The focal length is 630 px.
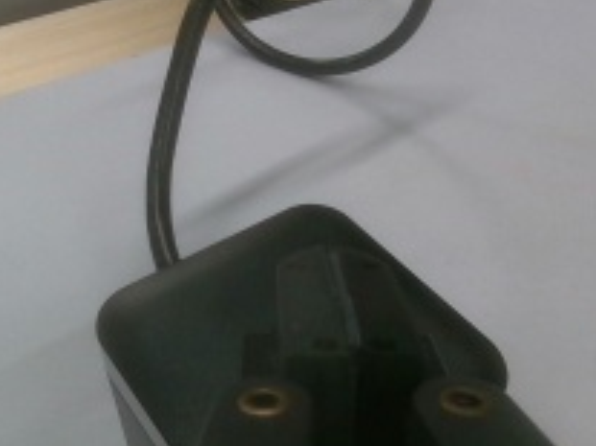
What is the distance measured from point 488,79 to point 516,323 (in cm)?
14.2

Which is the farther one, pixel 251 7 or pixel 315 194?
pixel 251 7

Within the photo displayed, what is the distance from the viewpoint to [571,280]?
0.208 m

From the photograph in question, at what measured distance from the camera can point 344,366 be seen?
7.6cm

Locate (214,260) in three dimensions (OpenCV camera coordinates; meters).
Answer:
(-0.017, 0.008, 0.125)

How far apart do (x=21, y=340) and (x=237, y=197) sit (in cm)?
8.8

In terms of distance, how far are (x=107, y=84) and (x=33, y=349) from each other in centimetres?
13.5

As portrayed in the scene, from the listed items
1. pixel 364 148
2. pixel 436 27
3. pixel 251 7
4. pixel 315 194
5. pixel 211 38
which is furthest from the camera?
pixel 251 7

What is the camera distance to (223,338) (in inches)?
4.35

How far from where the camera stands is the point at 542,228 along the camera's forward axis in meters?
0.225

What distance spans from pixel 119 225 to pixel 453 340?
14.2 centimetres

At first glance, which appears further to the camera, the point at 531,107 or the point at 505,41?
the point at 505,41

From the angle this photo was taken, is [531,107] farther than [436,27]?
No

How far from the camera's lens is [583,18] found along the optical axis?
34.7 cm

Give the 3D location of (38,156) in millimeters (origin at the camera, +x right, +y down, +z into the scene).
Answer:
(-97, -25, 231)

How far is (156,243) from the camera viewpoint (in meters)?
0.171

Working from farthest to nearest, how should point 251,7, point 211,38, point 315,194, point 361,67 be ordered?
point 251,7 → point 211,38 → point 361,67 → point 315,194

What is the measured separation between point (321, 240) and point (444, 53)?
8.57 inches

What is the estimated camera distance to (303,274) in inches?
3.83

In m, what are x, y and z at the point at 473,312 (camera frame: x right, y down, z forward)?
(0.054, 0.028, 0.195)

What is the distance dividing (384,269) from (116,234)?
0.428ft

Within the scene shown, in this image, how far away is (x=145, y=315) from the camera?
0.373 feet

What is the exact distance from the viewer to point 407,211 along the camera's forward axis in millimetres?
226
